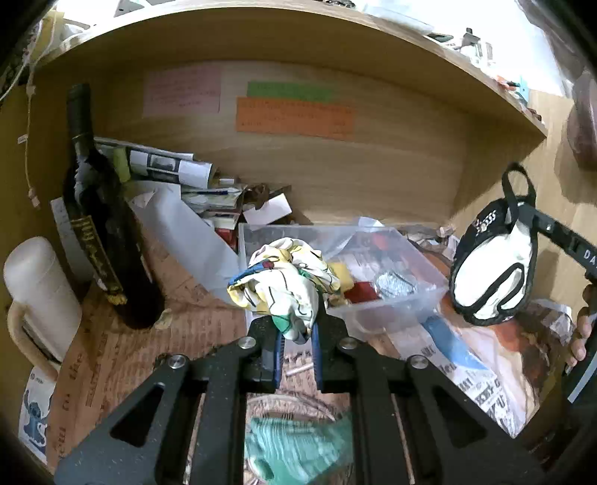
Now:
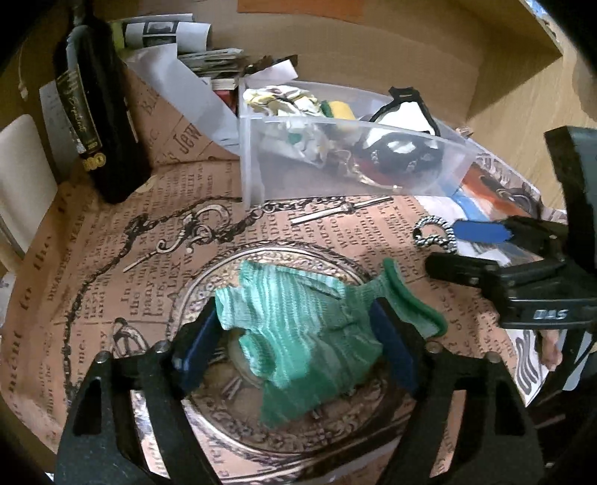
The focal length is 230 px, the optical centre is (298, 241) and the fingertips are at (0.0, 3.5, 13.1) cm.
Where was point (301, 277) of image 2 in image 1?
[289, 427]
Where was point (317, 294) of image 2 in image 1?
[296, 438]
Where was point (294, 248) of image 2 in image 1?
[288, 396]
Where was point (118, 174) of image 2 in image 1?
[138, 310]
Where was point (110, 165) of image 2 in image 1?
[130, 302]
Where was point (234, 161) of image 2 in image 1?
[238, 310]
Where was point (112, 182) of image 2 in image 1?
[132, 314]
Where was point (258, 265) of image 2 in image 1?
[260, 421]
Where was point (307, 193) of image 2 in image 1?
[298, 349]
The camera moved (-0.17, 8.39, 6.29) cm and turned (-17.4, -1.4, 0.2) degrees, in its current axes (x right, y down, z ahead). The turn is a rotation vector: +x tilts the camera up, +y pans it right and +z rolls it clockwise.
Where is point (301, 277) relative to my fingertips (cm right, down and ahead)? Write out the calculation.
In image 1: (289, 427)
Lens distortion: too large to triangulate
Depth ≈ 11.2 cm
Right of the camera = (x - centre x) * depth / focal length = (301 - 298) * 11.2 / 230 = 0.1 cm
Down from the camera = (y - centre y) * depth / focal length = (277 - 241) * 11.2 / 230 = 1.8 cm
From the fingertips = (right, down, depth) - fingertips = (0.1, 1.8, 11.2) - (0.0, 3.5, 13.1) = (0.1, -1.7, -1.9) cm
Between the fingers? no
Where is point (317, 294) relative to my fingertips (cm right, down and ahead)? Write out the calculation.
In image 1: (296, 438)
Lens distortion: too large to triangulate
Depth ≈ 10.5 cm
Right of the camera = (x - centre x) * depth / focal length = (317 - 298) * 10.5 / 230 = 0.9 cm
Down from the camera = (y - centre y) * depth / focal length = (294 - 241) * 10.5 / 230 = 2.4 cm
From the fingertips = (right, down, depth) - fingertips = (0.9, 2.4, 10.5) - (0.0, 3.5, 13.1) = (0.9, -1.1, -2.6) cm
Between the fingers? maybe
